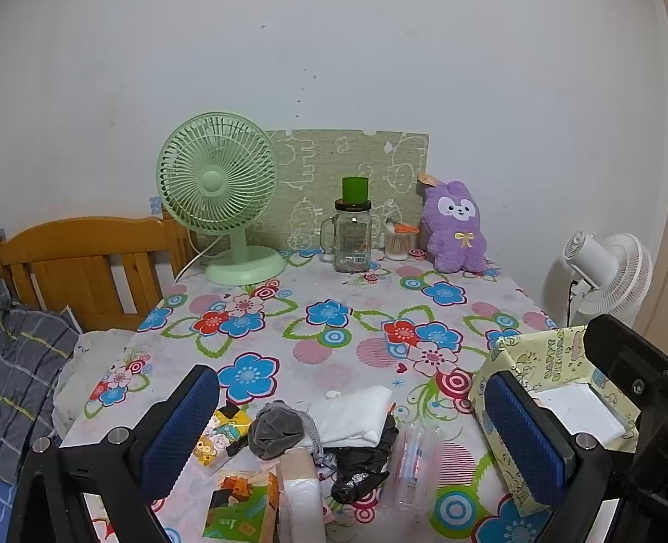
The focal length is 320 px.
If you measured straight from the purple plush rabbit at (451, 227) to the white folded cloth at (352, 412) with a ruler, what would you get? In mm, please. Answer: 499 millimetres
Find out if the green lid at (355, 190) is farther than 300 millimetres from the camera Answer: yes
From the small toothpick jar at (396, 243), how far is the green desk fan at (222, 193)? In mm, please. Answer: 387 millimetres
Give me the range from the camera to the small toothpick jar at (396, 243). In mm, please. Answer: 701 millimetres
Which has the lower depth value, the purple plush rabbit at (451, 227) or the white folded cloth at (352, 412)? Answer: the white folded cloth
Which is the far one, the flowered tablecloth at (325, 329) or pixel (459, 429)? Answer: the flowered tablecloth at (325, 329)
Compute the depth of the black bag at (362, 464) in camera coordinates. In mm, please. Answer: 220 millimetres
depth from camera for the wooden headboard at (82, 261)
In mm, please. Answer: 727 millimetres
